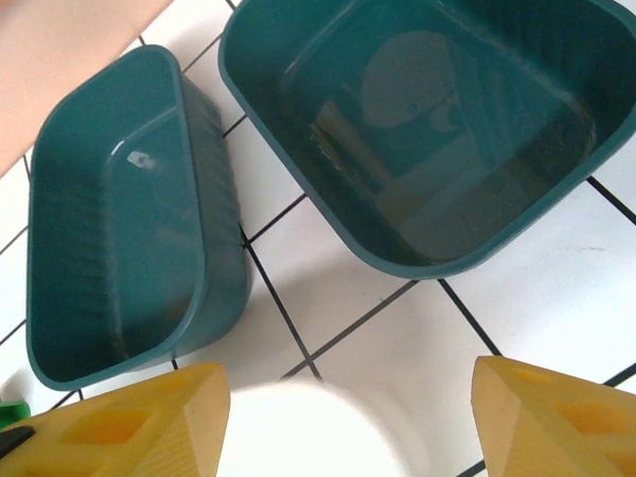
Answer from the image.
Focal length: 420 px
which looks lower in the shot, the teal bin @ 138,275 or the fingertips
In the shot, the fingertips appear lower than the teal bin @ 138,275.
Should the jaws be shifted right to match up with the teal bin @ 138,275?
no
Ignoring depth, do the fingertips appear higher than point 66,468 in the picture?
Yes.
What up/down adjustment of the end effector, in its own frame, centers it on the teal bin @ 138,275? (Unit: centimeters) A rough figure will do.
The gripper should go 12 centimeters down.
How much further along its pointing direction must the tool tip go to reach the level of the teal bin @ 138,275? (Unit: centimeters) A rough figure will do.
Still 23 centimeters.
